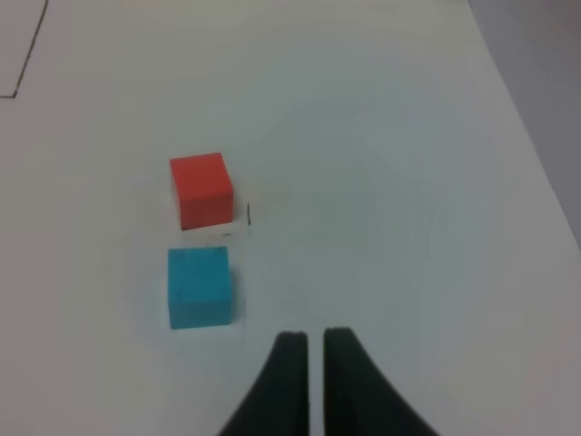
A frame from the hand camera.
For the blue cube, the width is 40 millimeters.
